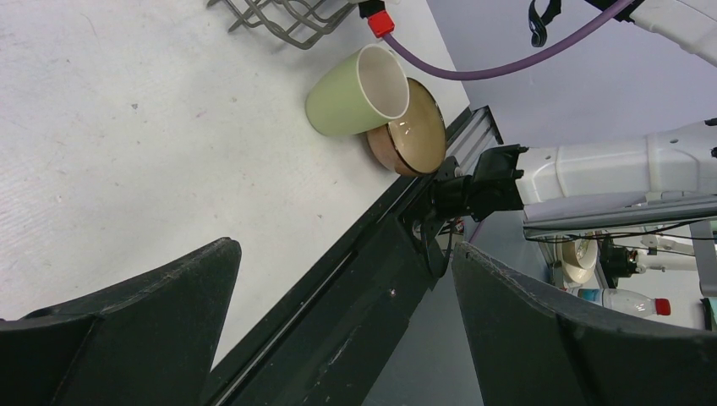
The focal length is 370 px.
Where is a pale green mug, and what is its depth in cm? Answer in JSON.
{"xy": [357, 99], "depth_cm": 36.6}
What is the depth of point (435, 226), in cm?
57.5
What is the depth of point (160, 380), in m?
0.092
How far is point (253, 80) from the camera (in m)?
0.391
